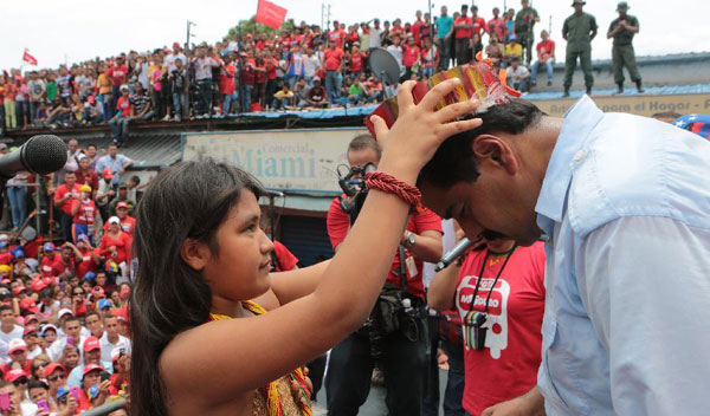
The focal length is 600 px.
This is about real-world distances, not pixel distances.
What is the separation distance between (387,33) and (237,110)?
185 inches

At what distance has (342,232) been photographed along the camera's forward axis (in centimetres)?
381

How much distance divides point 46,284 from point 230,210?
929 centimetres

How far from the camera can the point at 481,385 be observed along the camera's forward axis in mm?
2994

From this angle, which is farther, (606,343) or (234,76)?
(234,76)

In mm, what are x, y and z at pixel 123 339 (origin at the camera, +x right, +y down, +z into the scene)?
(-2712, 1547, 7027)

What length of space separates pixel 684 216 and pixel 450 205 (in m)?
0.59

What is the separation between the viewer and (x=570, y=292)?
1163mm

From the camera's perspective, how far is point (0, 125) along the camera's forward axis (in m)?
20.5

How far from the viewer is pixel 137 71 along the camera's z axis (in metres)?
17.9

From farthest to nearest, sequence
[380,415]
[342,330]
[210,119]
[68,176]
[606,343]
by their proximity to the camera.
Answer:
[210,119]
[68,176]
[380,415]
[342,330]
[606,343]

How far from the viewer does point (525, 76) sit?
13867 millimetres

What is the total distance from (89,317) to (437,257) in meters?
5.69

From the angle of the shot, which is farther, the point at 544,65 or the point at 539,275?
the point at 544,65

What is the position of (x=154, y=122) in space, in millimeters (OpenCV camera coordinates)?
(-5537, -2368, 16547)

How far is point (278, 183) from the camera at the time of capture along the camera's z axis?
40.1 feet

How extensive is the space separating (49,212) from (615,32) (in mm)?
12530

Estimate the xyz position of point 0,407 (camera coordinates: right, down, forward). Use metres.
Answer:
(-2.88, 1.62, 4.88)

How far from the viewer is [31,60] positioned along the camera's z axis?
2247 cm

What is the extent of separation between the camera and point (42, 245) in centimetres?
1248

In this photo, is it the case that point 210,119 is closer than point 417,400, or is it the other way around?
point 417,400

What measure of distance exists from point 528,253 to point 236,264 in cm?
189

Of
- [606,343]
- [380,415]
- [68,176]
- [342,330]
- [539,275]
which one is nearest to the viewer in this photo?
[606,343]
